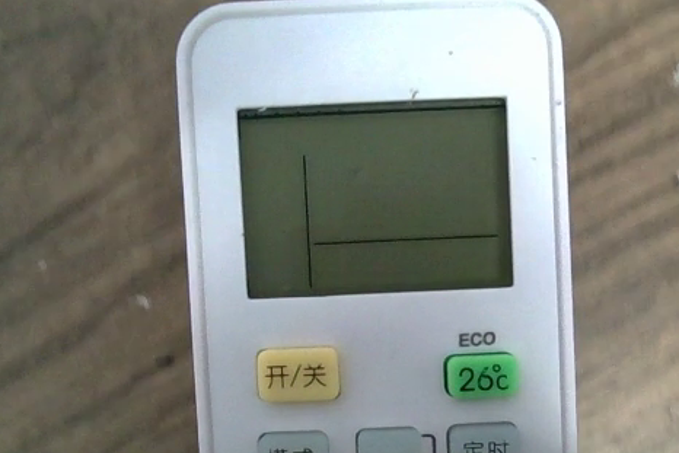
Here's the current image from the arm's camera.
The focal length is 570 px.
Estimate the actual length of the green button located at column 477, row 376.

Around 11 millimeters long.

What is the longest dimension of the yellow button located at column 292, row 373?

12 millimeters end to end.

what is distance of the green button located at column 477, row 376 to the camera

83 millimeters from the camera.

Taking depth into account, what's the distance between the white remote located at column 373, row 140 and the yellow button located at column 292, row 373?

Roughly 36 millimeters.

